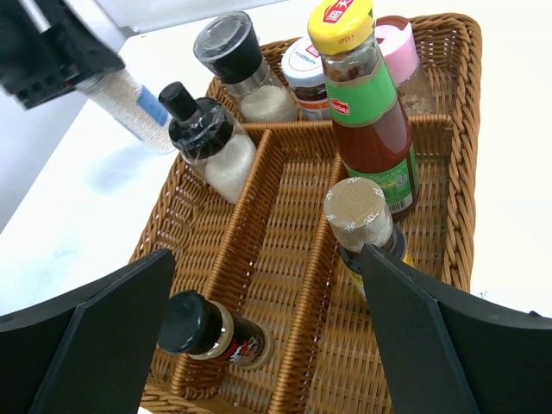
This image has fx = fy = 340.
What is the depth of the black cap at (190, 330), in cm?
20.7
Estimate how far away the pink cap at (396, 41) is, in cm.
27.0
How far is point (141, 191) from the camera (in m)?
0.482
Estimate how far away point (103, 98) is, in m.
0.402
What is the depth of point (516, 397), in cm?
5.7
